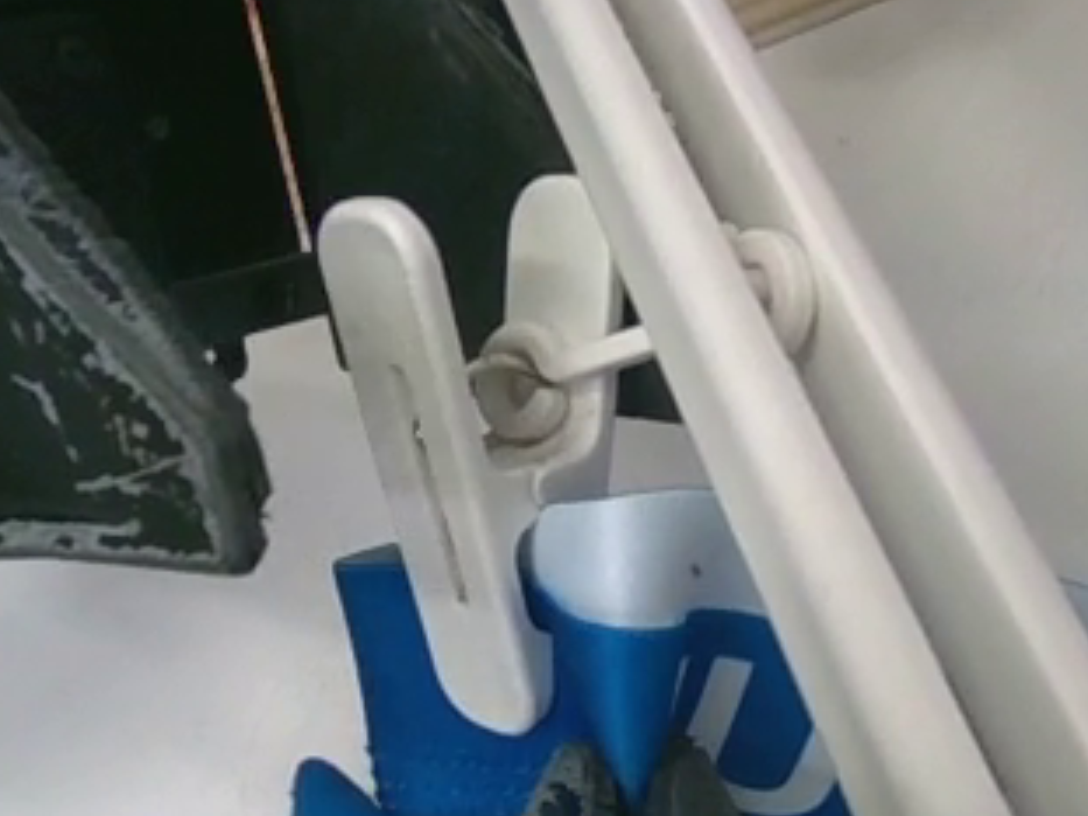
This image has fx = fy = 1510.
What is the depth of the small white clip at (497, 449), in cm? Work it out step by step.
Real size ≈ 2.3 cm
Endpoints: (384, 478), (611, 422)
Size in pixels = √((611 − 384)² + (478 − 422)²) = 234 px
Depth = focal length × real size ÷ size in pixels = 1510 × 2.3 ÷ 234 = 14.8 cm
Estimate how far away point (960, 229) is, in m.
0.319
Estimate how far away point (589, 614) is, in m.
0.148
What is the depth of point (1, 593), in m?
0.426
